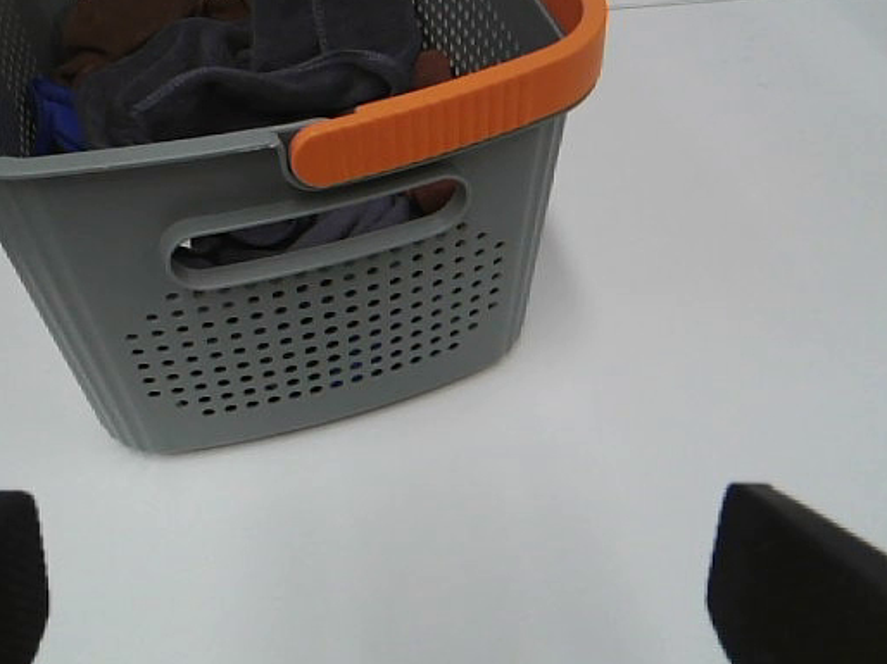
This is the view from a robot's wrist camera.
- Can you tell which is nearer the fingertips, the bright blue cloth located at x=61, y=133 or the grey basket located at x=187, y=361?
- My pick is the grey basket.
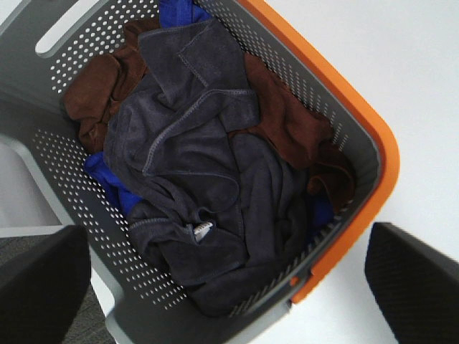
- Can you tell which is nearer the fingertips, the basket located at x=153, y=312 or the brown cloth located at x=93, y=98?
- My pick is the basket.
